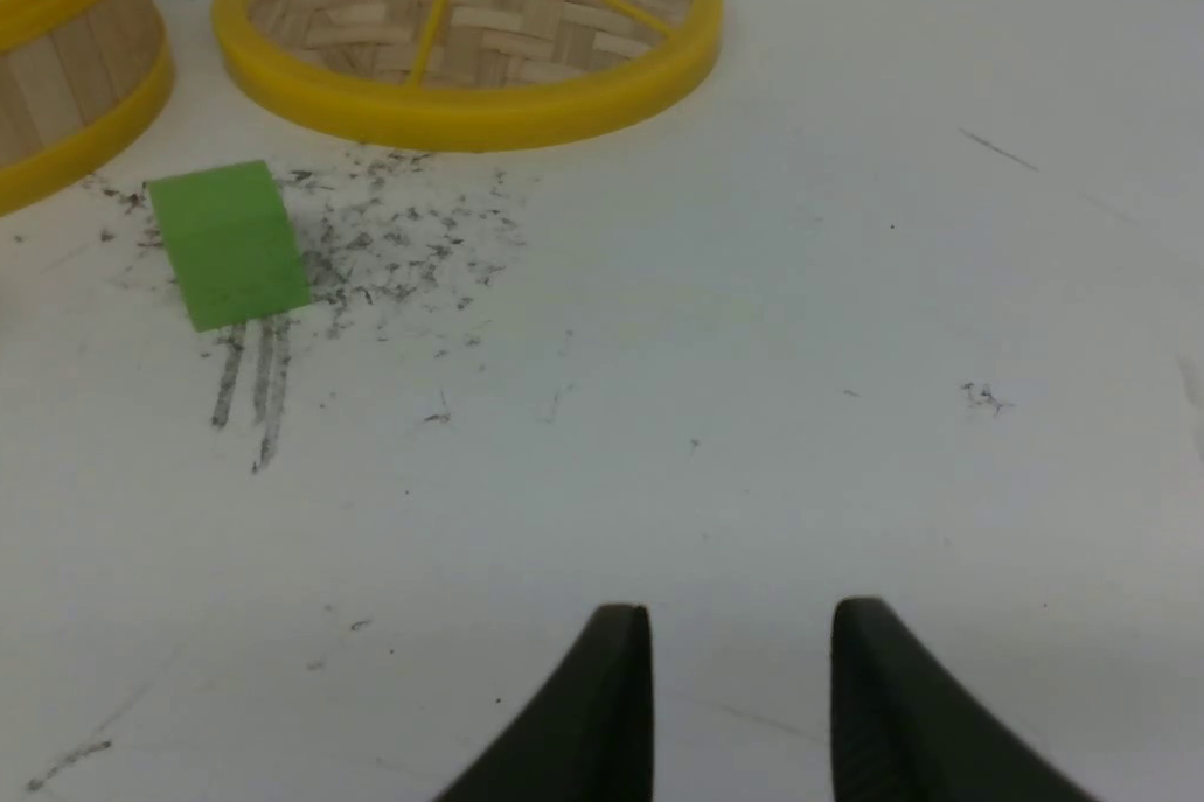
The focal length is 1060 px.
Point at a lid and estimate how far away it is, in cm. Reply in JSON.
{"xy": [464, 48], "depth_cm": 41.5}
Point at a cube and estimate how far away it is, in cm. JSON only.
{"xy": [229, 245], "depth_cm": 31.2}
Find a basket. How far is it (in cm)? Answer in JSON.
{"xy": [34, 96], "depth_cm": 35.7}
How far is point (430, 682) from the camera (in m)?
0.241
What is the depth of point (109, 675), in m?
0.239
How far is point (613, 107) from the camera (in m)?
0.418
